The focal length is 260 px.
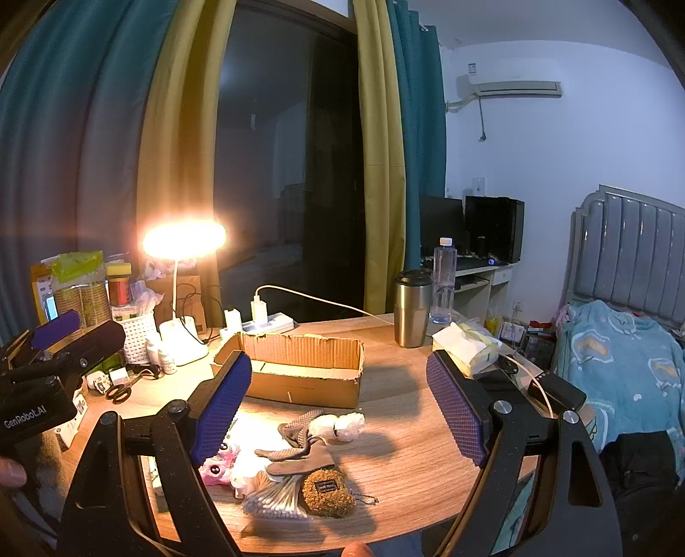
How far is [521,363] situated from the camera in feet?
1.462

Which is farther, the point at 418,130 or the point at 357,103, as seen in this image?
the point at 418,130

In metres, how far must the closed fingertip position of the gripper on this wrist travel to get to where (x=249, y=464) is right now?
0.224

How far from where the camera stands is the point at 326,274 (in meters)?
1.230

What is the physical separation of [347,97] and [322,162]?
1.460ft

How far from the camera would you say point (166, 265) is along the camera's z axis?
1.917ft

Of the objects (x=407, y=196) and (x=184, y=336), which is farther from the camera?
(x=407, y=196)

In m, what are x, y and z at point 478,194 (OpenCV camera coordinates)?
(1.107, -0.684, 1.812)

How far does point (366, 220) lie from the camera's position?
111.2 cm

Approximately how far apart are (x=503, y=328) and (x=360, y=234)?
5.033 feet

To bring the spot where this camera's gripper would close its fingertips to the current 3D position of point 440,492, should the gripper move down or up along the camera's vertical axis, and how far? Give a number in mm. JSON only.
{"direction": "down", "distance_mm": 219}

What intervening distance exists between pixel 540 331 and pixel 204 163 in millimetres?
2227

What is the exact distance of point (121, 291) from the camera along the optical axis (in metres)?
0.422

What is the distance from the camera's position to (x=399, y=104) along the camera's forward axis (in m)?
1.021

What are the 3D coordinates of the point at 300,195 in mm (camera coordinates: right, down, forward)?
(-175, -387, 1150)

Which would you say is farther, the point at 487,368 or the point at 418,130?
the point at 418,130

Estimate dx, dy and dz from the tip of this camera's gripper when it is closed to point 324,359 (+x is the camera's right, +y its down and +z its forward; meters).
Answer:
(-0.029, 0.120, 0.374)

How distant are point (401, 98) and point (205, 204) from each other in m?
1.033

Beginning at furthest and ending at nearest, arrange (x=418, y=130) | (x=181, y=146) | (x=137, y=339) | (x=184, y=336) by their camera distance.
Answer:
(x=418, y=130) → (x=181, y=146) → (x=184, y=336) → (x=137, y=339)

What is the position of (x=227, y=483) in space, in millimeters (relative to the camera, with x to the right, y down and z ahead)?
(-135, 247, 229)

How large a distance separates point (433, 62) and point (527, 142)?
3.119 ft

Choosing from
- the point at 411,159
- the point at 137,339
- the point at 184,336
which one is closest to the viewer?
the point at 137,339

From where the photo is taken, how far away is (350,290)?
4.209 feet

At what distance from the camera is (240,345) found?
51.9 centimetres

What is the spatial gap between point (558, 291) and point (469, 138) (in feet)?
4.761

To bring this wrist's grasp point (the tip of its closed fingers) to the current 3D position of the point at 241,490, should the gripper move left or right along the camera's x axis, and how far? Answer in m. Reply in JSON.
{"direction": "left", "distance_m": 0.108}

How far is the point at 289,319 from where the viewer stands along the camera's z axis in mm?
691
